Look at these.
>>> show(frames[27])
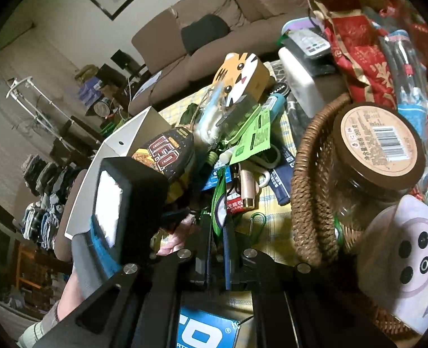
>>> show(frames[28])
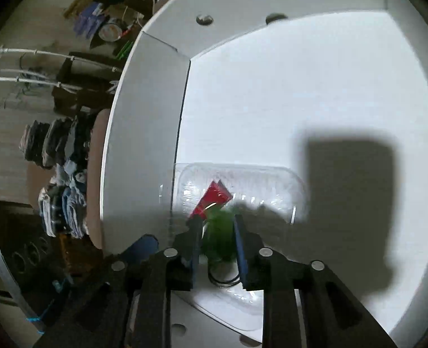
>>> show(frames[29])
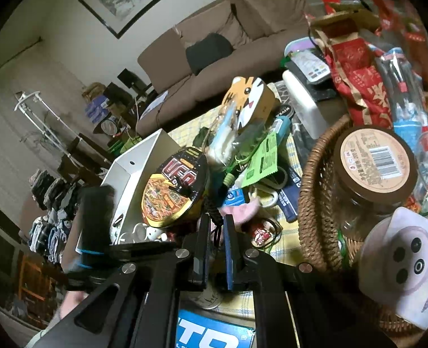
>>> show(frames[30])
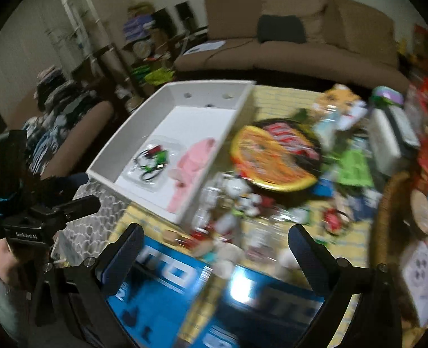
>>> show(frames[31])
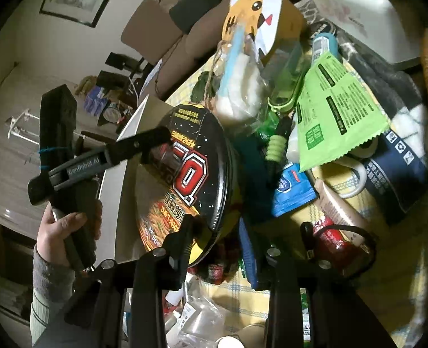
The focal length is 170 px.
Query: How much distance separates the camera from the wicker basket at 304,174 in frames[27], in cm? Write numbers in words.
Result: fifteen centimetres
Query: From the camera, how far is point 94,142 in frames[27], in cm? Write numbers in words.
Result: one hundred forty-seven centimetres
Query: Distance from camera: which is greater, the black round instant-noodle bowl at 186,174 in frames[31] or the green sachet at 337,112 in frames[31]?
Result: the black round instant-noodle bowl
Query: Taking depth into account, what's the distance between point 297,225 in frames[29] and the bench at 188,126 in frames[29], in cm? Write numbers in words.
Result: fifty-two centimetres
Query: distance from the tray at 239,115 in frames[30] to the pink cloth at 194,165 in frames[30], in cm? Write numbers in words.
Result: fifteen centimetres
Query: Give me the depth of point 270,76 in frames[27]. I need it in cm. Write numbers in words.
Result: thirty-five centimetres
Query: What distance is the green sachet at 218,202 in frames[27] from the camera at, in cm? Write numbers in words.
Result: eleven centimetres
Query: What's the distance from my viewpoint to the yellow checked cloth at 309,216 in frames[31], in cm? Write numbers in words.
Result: thirteen centimetres
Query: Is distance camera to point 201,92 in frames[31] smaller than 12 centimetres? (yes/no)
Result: no
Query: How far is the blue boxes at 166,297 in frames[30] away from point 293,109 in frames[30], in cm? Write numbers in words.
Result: fifty-six centimetres
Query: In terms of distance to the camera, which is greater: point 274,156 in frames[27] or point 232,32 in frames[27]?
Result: point 232,32 in frames[27]
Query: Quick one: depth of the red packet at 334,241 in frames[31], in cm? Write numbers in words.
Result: ten centimetres
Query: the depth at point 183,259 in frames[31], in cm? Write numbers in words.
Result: eight centimetres
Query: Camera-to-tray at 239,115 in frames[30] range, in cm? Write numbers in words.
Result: thirty-seven centimetres
